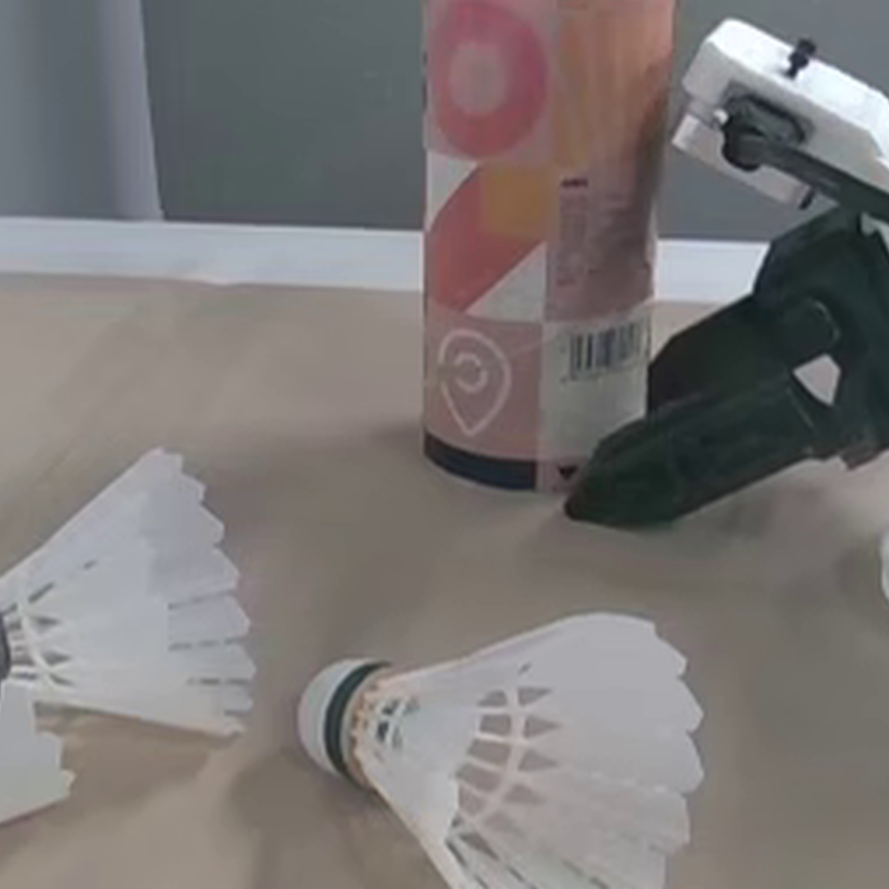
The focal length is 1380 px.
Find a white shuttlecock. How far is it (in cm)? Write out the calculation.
Position in the image: (540, 757)
Endpoints: (425, 850), (650, 625)
Span in pixels = sqrt((650 - 425)^2 + (850 - 625)^2) = 318 px
Real span ≈ 6.3 cm
Depth = focal length * real span / span in pixels = 1380 * 6.3 / 318 = 27.3 cm
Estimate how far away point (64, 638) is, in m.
0.306
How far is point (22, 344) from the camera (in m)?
0.529
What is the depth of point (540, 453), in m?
0.415
